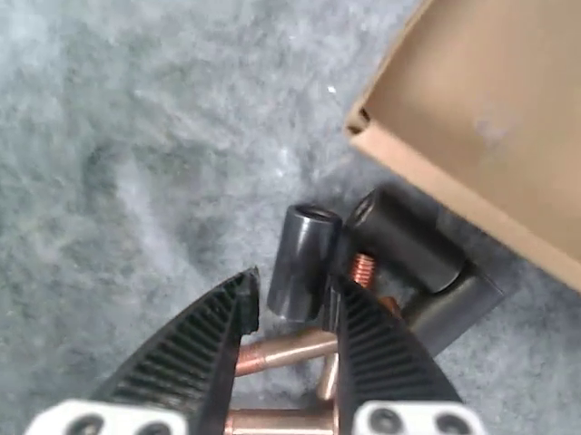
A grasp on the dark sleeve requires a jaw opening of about 0.017 meters.
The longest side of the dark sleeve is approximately 0.037 meters.
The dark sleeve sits 0.124 meters from the camera.
